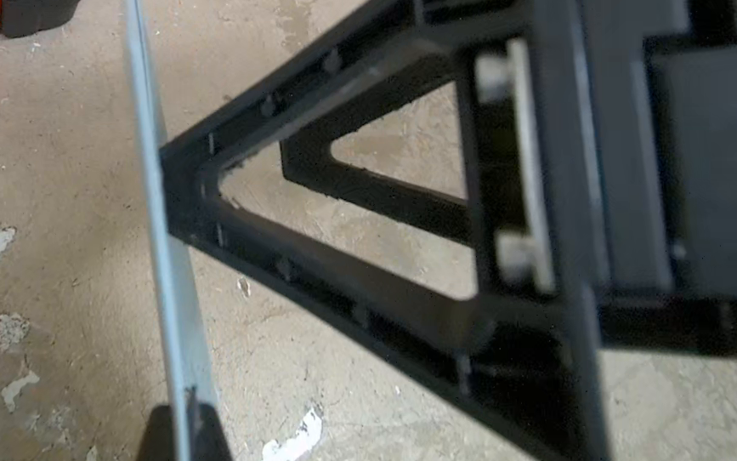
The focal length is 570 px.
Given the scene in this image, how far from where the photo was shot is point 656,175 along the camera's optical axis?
79 millimetres

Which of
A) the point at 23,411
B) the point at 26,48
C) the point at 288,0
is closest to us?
the point at 23,411

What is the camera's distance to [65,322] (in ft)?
0.775

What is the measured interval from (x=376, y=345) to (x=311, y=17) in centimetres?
35.8

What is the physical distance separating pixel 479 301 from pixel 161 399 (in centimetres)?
19.9

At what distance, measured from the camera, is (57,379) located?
0.741ft

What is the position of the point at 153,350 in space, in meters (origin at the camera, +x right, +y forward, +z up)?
(-0.095, 0.253, -0.051)

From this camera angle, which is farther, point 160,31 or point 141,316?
point 160,31

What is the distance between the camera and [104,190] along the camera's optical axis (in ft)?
0.889

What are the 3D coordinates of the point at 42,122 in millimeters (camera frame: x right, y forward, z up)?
(-170, 268, 50)

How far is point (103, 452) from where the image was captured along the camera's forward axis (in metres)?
0.226

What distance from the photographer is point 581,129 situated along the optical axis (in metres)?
0.074

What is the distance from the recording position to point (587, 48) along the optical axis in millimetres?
73

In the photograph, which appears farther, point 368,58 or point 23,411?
point 23,411

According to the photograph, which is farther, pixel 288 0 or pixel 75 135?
pixel 288 0

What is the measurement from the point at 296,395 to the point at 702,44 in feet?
0.765

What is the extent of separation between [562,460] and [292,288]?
0.042 metres

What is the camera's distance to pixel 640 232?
7.6 centimetres

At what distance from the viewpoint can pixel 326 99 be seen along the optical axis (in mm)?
93

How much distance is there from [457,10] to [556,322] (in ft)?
0.125

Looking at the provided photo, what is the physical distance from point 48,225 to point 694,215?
25.1cm

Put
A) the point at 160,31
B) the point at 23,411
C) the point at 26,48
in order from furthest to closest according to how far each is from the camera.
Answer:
the point at 160,31
the point at 26,48
the point at 23,411

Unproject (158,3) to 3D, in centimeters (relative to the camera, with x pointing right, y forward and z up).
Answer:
(-13.5, 34.6, 13.9)
